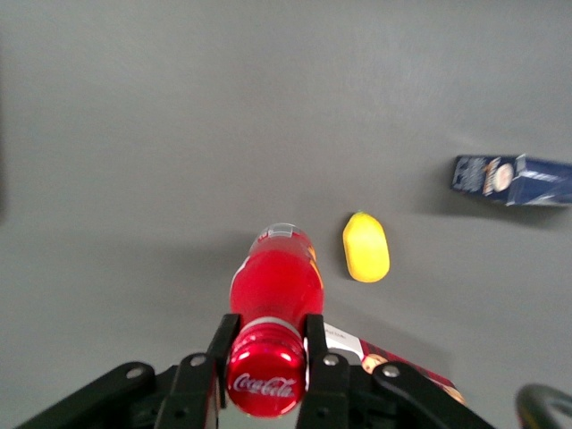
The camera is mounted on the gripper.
What's the distance to the spot at (513, 239) from the camera position, in cm? 41.2 cm
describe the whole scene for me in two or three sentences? a plain grey surface is seen from above, with a red coca-cola bottle near the bottom and a smooth yellow, lemon-like object beside it. a dark blue box sits off to the right, and a red and white box is partly hidden near the bottom. black gripper parts show along the lower edge.
Using depth, how far is the spot at (453, 367) from the coke bottle at (275, 284), in cm? 39.3 cm
Judging from the image, how far is the spot at (277, 139) from the spot at (101, 148), in cm? 20.5 cm
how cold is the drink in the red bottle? i can't tell its temperature from a photo.
Camera-to-coke bottle at (275, 284) range, in cm? 15.7 cm
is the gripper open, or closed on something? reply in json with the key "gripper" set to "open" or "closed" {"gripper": "closed"}
